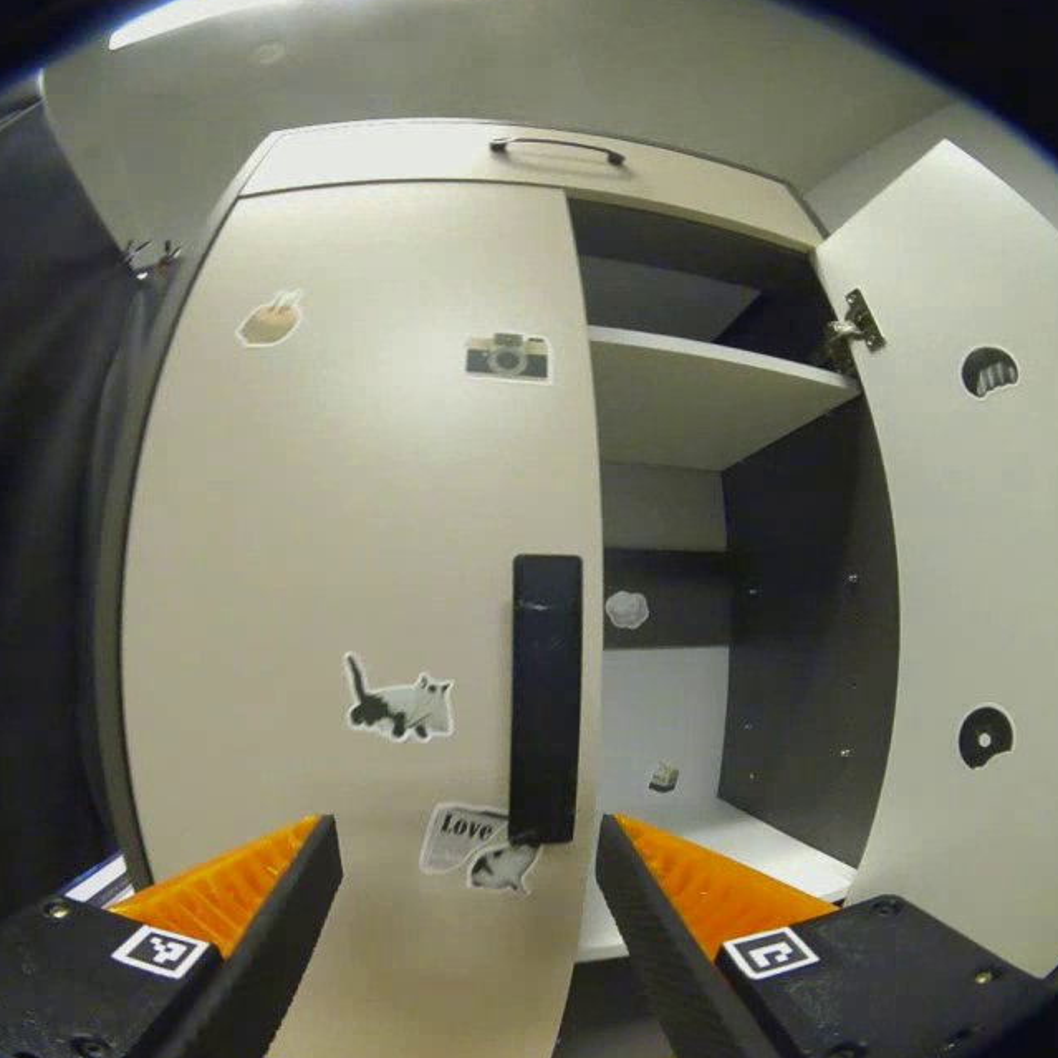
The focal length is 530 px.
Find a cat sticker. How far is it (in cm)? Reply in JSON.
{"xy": [401, 711], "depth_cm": 24.2}
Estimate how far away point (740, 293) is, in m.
0.41
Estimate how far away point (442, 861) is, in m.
0.24
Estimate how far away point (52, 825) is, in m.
0.51
